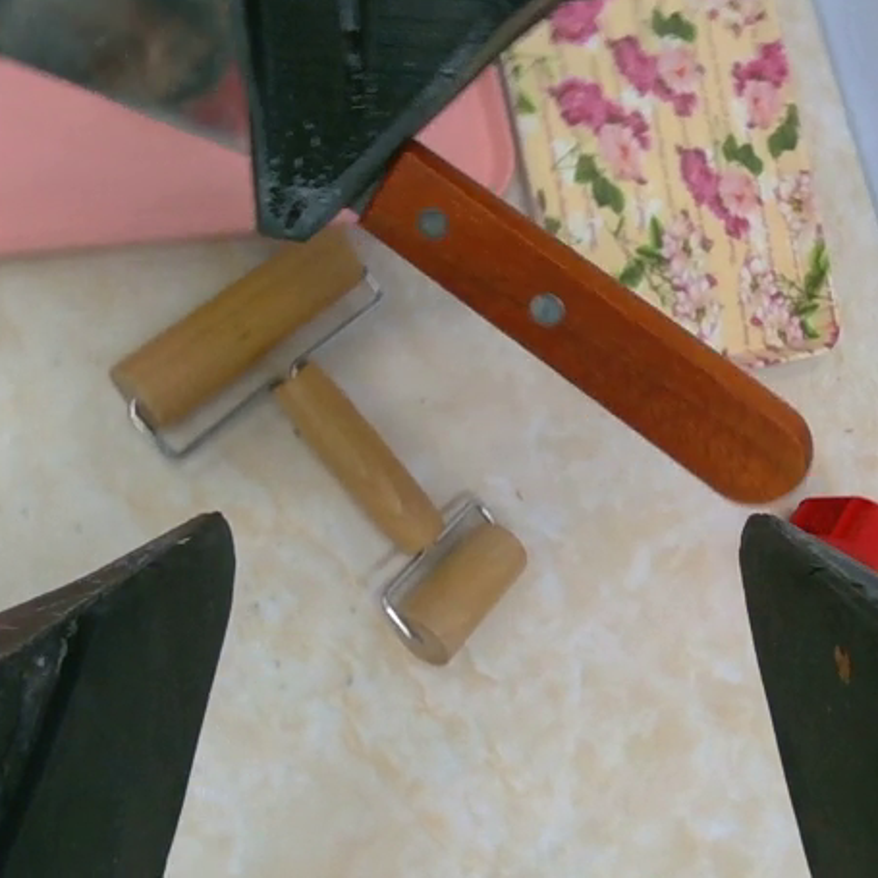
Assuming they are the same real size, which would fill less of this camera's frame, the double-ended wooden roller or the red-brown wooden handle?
the double-ended wooden roller

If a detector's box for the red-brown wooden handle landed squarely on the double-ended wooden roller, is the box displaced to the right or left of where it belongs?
left

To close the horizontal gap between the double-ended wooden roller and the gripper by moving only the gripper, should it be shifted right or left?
left

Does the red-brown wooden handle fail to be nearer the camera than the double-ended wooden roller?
no

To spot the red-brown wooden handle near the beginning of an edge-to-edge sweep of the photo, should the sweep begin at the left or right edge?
right

